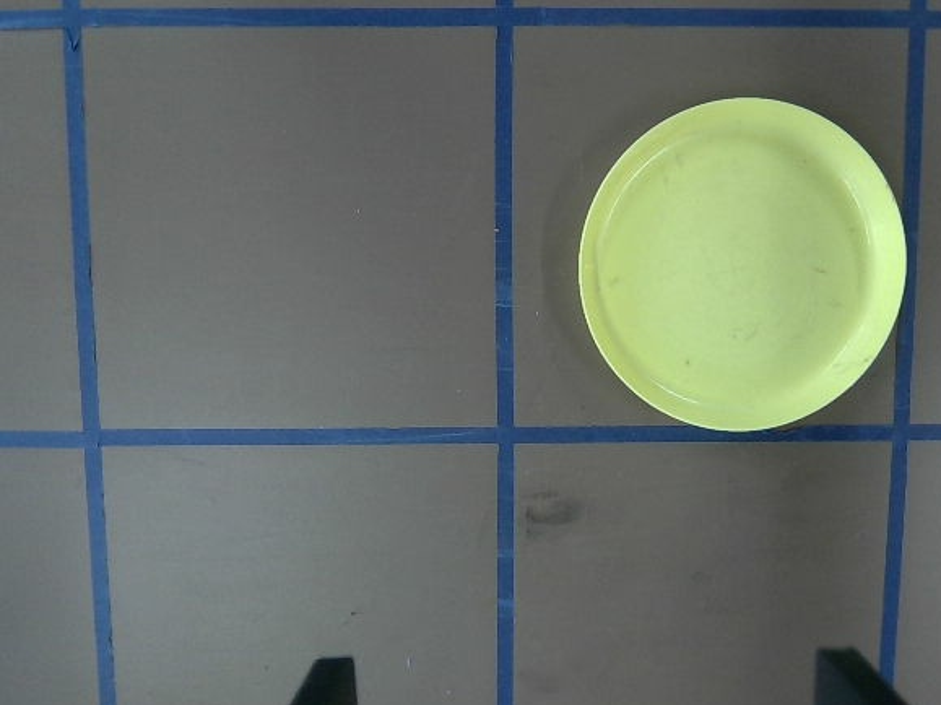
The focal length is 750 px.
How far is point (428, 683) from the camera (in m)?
0.47
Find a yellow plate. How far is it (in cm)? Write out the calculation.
Pixel: (741, 263)
Opposite edges: (741, 98), (741, 429)
Size in pixels = 429 - 98 = 331 px
Actual size ~ 18.6 cm
Depth = focal length * actual size / size in pixels = 750 * 18.6 / 331 = 42.1 cm
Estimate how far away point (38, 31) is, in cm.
41.9
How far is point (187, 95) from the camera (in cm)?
42.4
